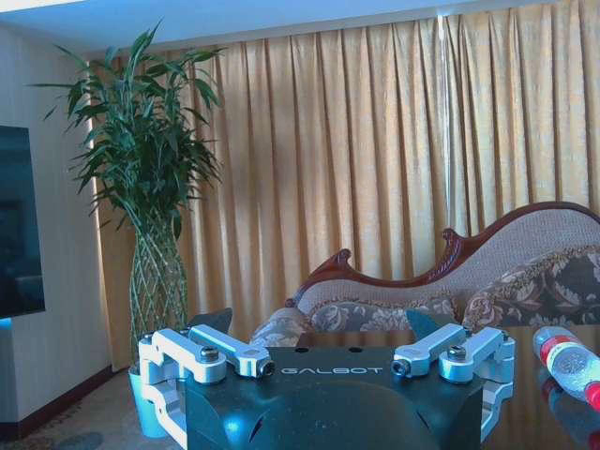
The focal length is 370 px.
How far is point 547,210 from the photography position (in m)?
1.876

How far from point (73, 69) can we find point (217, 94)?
1002 mm

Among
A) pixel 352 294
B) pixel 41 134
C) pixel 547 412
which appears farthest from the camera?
pixel 41 134

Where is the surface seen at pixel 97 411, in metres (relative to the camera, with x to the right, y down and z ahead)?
(-1.249, 1.104, 2.231)

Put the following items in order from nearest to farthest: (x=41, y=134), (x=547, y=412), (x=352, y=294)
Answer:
(x=547, y=412), (x=352, y=294), (x=41, y=134)

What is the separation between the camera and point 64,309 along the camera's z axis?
2363mm

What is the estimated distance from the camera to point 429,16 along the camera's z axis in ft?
7.916

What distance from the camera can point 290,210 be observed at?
8.547ft

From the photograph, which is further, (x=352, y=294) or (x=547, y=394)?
(x=352, y=294)

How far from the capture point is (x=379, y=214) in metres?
2.514

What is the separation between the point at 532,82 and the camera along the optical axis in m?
2.416

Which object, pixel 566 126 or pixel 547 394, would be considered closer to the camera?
pixel 547 394

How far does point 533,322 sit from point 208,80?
2.447 m

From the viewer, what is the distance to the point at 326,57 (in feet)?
8.311

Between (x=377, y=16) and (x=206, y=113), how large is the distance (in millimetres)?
1314

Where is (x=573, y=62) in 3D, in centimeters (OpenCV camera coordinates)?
(175.6, -108.7, 237.9)

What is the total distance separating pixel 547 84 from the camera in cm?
240.1

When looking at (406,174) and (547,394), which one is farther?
(406,174)

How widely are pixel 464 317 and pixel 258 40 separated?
2211 mm

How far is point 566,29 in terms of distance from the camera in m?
2.383

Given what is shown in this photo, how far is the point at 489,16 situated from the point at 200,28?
74.46 inches

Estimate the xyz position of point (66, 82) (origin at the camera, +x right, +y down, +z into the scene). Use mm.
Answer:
(-1551, -973, 2407)

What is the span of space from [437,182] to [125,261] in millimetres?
2291
